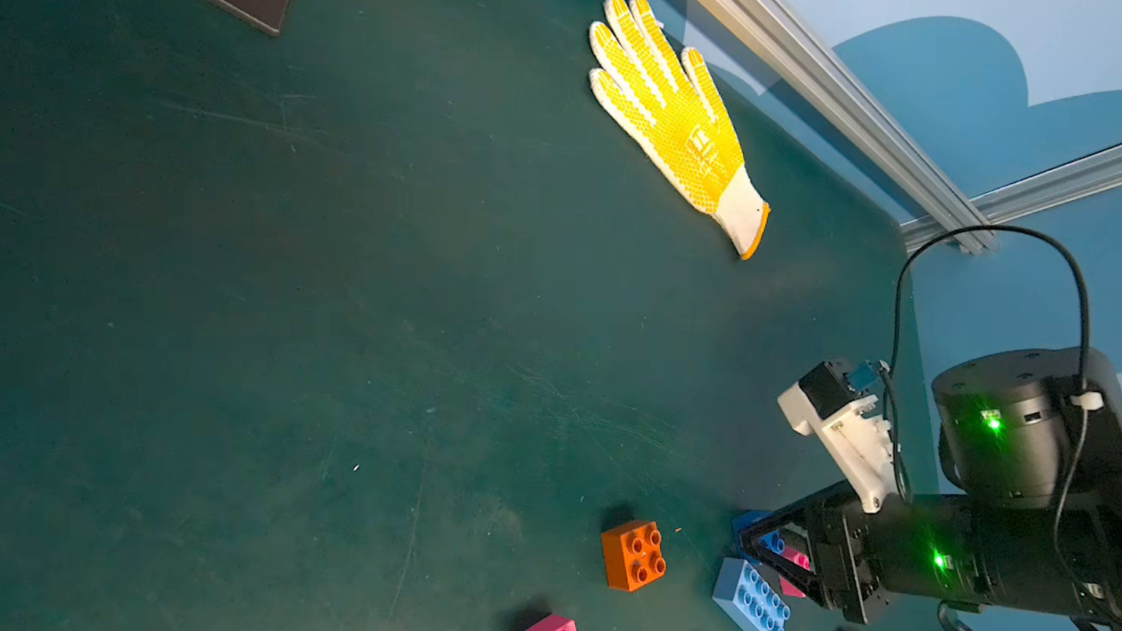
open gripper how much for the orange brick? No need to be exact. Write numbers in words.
four centimetres
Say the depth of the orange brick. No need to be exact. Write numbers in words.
thirty-one centimetres
